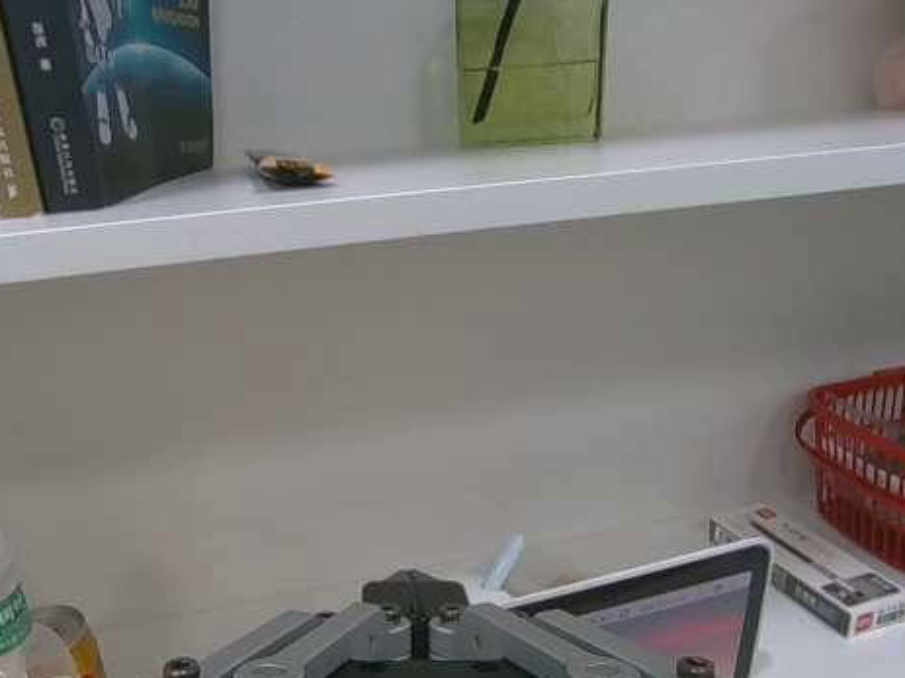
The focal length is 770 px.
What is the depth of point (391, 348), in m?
0.587
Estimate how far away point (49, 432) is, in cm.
55.1
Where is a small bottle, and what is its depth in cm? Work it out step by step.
Pixel: (532, 34)
Opposite edges: (458, 42), (604, 42)
Span in the image = 604 - 458 = 146 px
Actual span: about 8.9 cm
Distance = focal length * actual span / span in the image = 770 * 8.9 / 146 = 46.9 cm
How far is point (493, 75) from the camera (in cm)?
47.9
